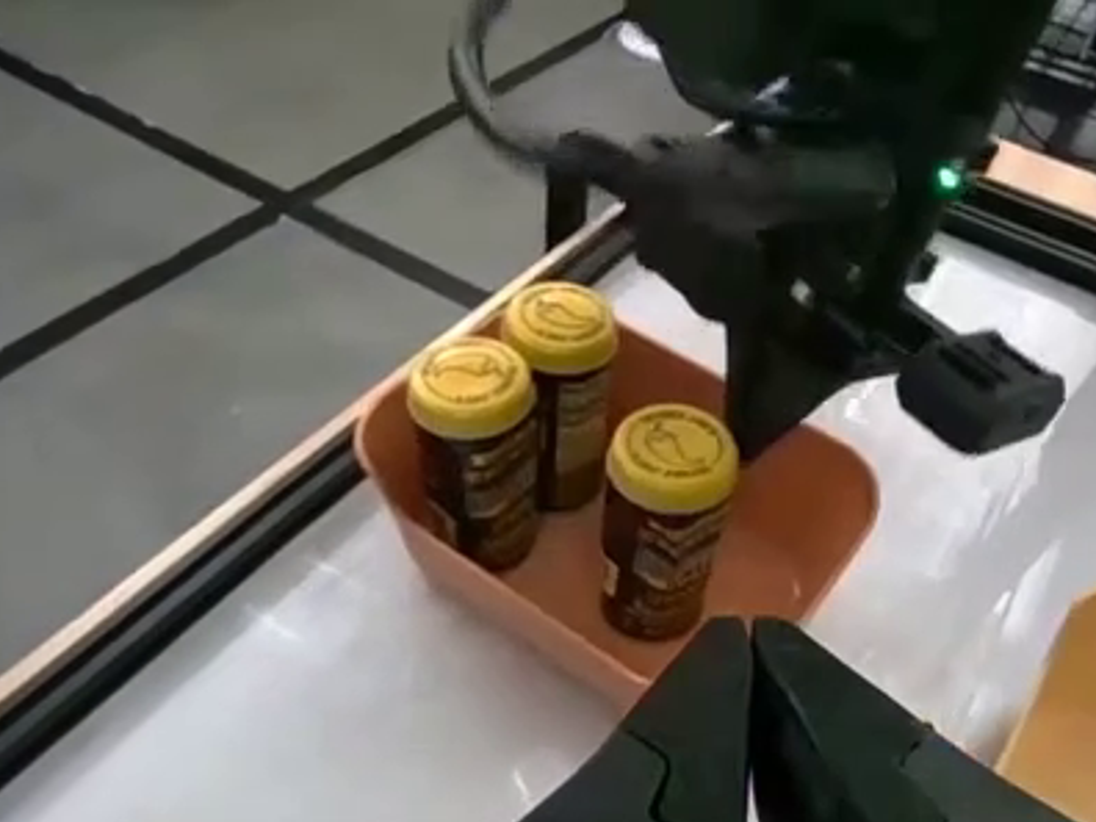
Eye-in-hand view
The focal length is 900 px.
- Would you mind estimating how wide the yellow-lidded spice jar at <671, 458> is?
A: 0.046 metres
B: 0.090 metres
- A
